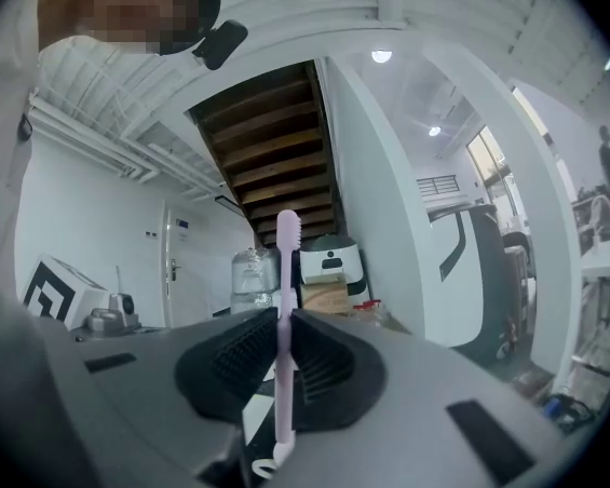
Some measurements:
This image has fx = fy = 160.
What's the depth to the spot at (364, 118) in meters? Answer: Measured from the camera, the spot at (364, 118) is 0.72 meters away.
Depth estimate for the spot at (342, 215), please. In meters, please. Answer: The depth of the spot at (342, 215) is 2.31 meters.
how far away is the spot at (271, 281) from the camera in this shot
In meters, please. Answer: In camera coordinates, the spot at (271, 281) has a depth of 1.48 meters.
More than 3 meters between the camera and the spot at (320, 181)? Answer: Nope
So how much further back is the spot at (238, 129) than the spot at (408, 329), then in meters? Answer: Compared with the spot at (408, 329), the spot at (238, 129) is farther from the lens by 0.64 meters.
